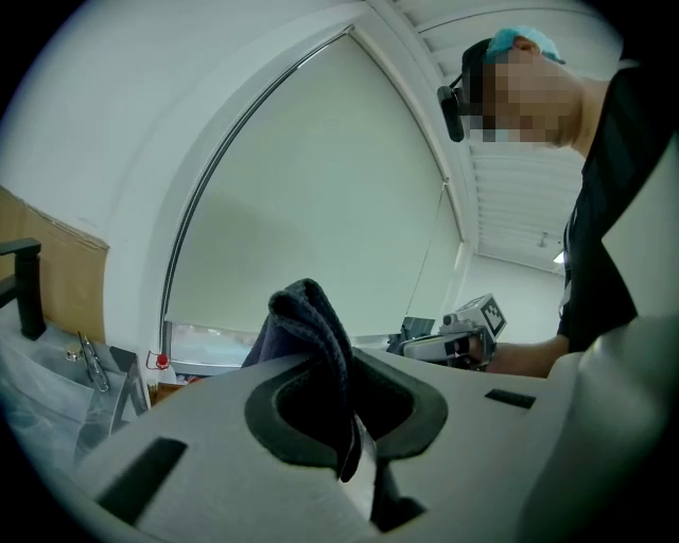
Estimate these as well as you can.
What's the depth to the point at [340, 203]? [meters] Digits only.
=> 0.747
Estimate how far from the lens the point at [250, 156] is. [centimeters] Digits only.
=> 46.2
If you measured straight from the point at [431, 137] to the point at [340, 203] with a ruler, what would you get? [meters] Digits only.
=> 1.281
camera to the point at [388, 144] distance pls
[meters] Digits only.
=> 0.893
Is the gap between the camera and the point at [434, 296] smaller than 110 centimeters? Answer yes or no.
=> no
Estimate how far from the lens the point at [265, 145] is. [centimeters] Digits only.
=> 48.2
